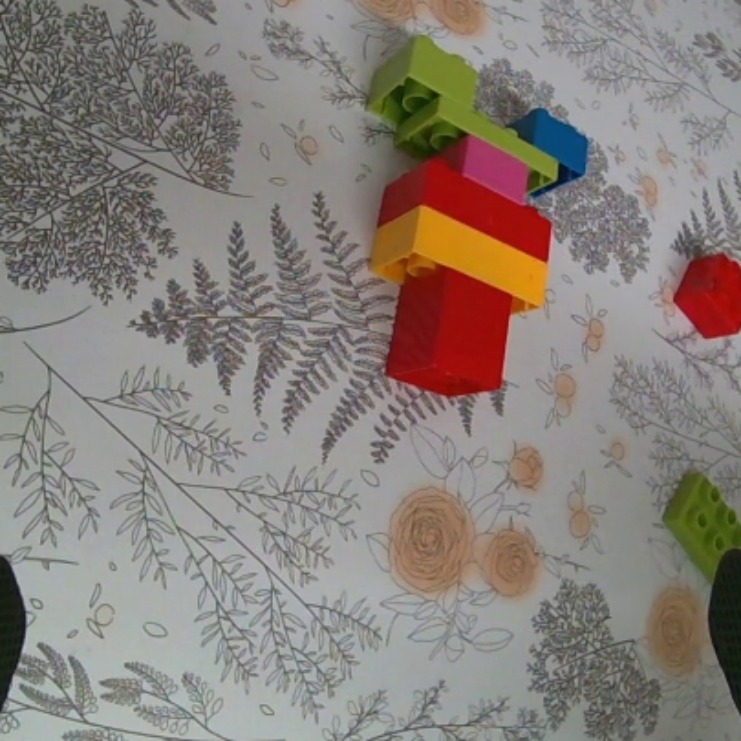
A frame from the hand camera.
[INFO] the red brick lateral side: Right
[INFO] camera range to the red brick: 25.8 centimetres
